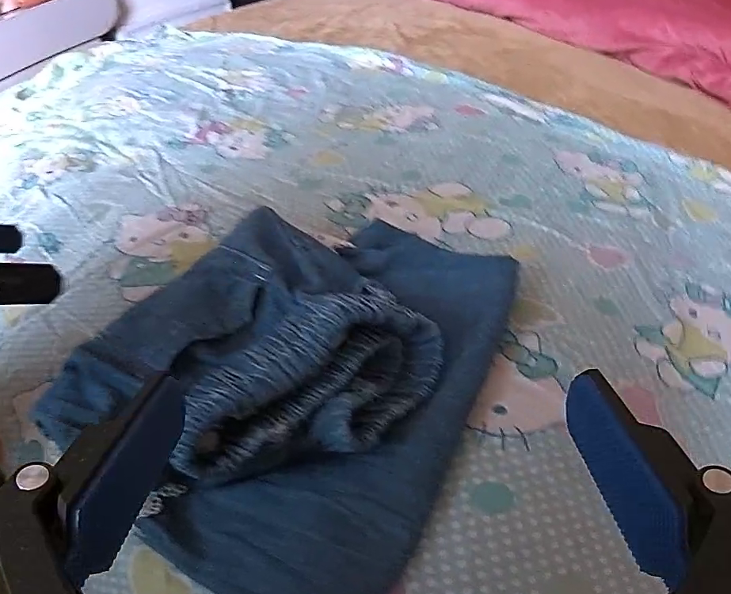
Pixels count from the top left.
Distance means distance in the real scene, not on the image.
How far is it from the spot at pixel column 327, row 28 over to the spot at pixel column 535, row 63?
39.2 cm.

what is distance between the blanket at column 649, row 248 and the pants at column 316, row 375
27.6 cm.

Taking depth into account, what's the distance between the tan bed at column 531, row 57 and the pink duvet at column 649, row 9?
27.9 cm.

